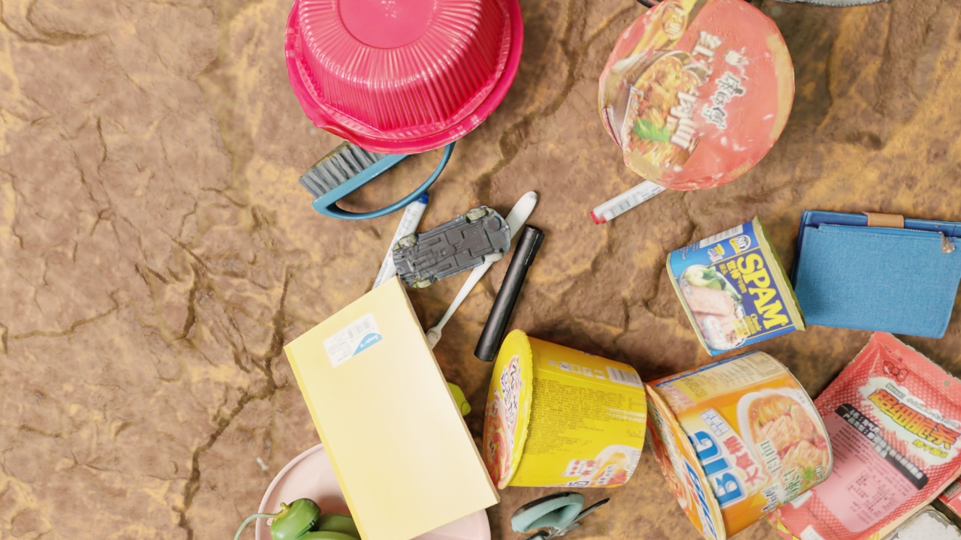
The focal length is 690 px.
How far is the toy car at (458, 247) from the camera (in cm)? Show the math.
Edge pixels: (396, 269), (508, 224)
Actual span across the line of sight ~ 10.5 cm
Span in the image = sqrt((508 - 396)**2 + (269 - 224)**2) = 121 px
Distance from the camera = focal length * actual span / span in the image = 690 * 10.5 / 121 = 59.9 cm
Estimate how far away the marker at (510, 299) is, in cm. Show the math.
Edge pixels: (536, 227), (481, 360)
Actual span across the line of sight ~ 13.0 cm
Span in the image = sqrt((536 - 481)**2 + (360 - 227)**2) = 144 px
Distance from the camera = focal length * actual span / span in the image = 690 * 13.0 / 144 = 62.3 cm
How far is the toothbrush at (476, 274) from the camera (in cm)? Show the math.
Edge pixels: (534, 191), (428, 347)
Actual span across the line of sight ~ 17.1 cm
Span in the image = sqrt((534 - 428)**2 + (347 - 191)**2) = 189 px
Distance from the camera = focal length * actual span / span in the image = 690 * 17.1 / 189 = 62.4 cm
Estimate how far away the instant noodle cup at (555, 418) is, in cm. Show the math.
Edge pixels: (485, 409), (647, 409)
Actual span across the line of sight ~ 14.0 cm
Span in the image = 647 - 485 = 162 px
Distance from the camera = focal length * actual span / span in the image = 690 * 14.0 / 162 = 59.6 cm
